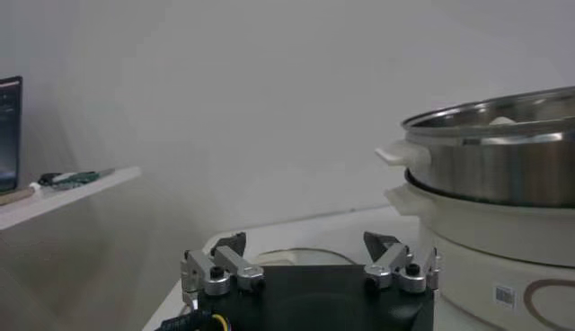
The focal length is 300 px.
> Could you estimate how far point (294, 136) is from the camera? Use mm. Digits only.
695
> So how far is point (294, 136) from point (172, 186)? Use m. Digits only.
0.336
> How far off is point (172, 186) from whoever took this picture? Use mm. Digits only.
754
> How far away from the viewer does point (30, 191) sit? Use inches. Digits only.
19.1
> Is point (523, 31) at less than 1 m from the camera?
yep
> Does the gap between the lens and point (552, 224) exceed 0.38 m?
nope
